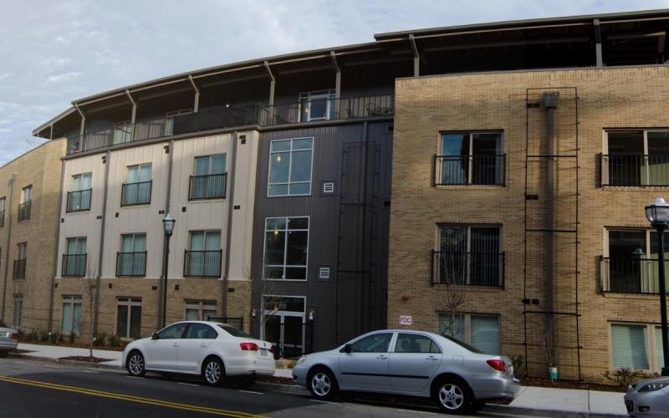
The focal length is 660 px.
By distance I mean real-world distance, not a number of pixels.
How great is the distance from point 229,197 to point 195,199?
1.73 metres

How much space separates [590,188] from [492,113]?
3414 mm

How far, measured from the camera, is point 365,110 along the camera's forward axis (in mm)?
23156

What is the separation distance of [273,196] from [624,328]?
12.2 metres

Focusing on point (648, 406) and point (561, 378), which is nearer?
point (648, 406)

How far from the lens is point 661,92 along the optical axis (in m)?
17.7

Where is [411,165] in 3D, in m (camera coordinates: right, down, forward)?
(2.26, -1.30, 19.55)

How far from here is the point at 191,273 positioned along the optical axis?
974 inches

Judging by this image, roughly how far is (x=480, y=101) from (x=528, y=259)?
15.5ft

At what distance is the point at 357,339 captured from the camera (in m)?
12.9

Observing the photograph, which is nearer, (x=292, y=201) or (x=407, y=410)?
(x=407, y=410)

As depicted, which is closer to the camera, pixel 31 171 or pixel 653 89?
pixel 653 89

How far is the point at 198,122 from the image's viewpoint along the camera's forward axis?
26.2 meters

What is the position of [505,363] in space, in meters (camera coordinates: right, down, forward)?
(3.00, 2.71, 11.60)

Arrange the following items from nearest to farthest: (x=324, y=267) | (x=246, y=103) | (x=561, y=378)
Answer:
(x=561, y=378) < (x=324, y=267) < (x=246, y=103)

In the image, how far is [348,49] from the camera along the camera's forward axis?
22.8m

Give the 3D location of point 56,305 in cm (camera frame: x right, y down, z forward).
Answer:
(-1235, 429, 2936)

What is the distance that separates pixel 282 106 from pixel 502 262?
35.8ft

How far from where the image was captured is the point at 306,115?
24906 millimetres

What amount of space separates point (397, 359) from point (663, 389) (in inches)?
175

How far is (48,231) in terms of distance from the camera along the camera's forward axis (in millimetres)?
30594

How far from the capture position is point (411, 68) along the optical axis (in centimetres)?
2383

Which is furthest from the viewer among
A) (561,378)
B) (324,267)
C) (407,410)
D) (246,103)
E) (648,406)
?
(246,103)
